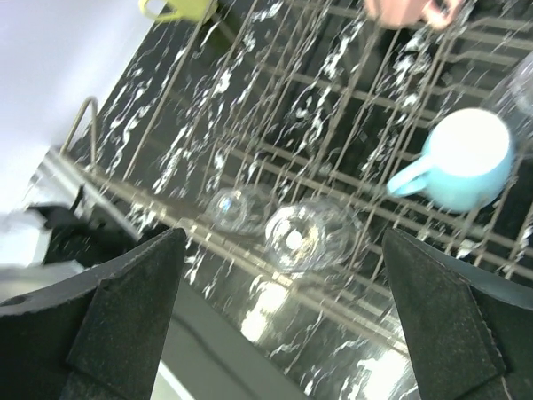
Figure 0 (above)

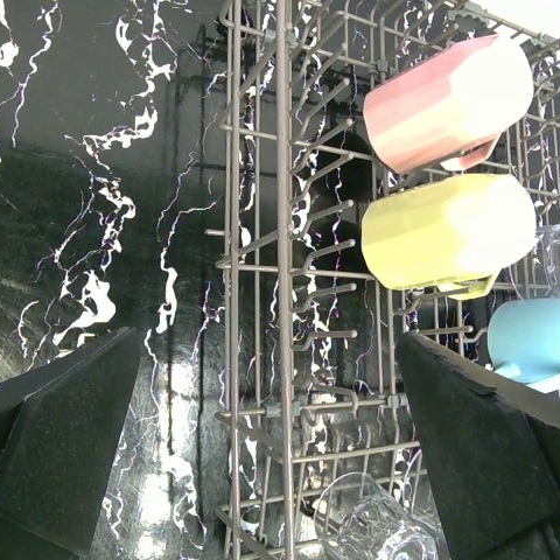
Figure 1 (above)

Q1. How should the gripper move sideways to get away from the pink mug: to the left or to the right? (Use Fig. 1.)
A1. Left

